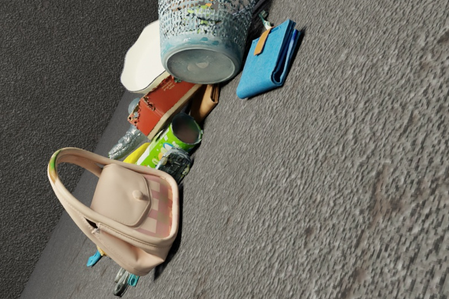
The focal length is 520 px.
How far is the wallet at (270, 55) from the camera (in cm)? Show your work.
Opposite edges: (293, 21), (239, 97)
Physical size ~ 14.5 cm
Size in the image = sqrt((293 - 239)**2 + (97 - 21)**2) = 93 px
Distance from the camera = focal length * physical size / size in the image = 520 * 14.5 / 93 = 81.1 cm
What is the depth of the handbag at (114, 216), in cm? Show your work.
Opposite edges: (48, 177), (180, 214)
Physical size ~ 22.7 cm
Size in the image = sqrt((180 - 48)**2 + (214 - 177)**2) = 137 px
Distance from the camera = focal length * physical size / size in the image = 520 * 22.7 / 137 = 86.2 cm
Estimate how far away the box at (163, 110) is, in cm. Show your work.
Opposite edges: (200, 84), (148, 139)
Physical size ~ 15.2 cm
Size in the image = sqrt((200 - 148)**2 + (139 - 84)**2) = 76 px
Distance from the camera = focal length * physical size / size in the image = 520 * 15.2 / 76 = 104.0 cm
